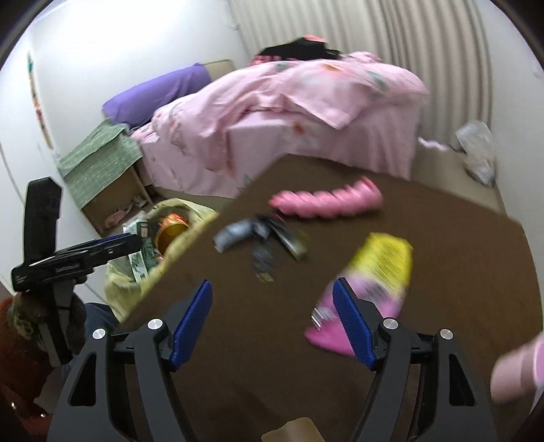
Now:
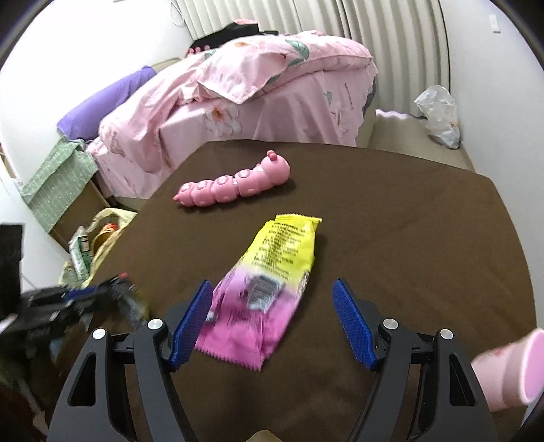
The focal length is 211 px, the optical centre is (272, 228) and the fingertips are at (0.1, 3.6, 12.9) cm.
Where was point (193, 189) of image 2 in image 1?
[296, 199]
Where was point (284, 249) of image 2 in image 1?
[391, 266]
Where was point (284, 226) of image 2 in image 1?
[390, 248]
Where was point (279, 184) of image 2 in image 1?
[373, 209]
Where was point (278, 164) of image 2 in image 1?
[373, 191]
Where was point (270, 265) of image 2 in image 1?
[383, 278]
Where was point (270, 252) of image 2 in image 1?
[381, 267]
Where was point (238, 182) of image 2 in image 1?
[340, 201]
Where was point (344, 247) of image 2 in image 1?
[425, 269]
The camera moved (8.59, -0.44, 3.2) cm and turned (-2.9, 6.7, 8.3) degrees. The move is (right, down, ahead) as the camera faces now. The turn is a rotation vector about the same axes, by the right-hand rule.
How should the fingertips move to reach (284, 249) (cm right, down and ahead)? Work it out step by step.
Same point in image 1: (391, 266)
Lens distortion: too large to triangulate
Depth ≈ 15.5 cm
Right of the camera = (x − centre x) × depth / focal length = (284 − 272) × 15.5 / 211 = 0.9 cm
Down from the camera = (y − centre y) × depth / focal length = (249 − 228) × 15.5 / 211 = 1.5 cm
From the fingertips = (right, down, depth) − fingertips = (0.9, 1.5, 15.5) − (0.1, 3.6, 12.9) = (0.8, -2.1, 2.6) cm
Would the fingertips close on that exact spot? no
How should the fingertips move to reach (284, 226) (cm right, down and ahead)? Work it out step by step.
Same point in image 1: (390, 248)
Lens distortion: too large to triangulate
Depth ≈ 16.6 cm
Right of the camera = (x − centre x) × depth / focal length = (284 − 272) × 16.6 / 211 = 0.9 cm
Down from the camera = (y − centre y) × depth / focal length = (226 − 228) × 16.6 / 211 = -0.2 cm
From the fingertips = (right, down, depth) − fingertips = (0.9, -0.2, 16.6) − (0.1, 3.6, 12.9) = (0.8, -3.8, 3.7) cm
Would the fingertips close on that exact spot? no
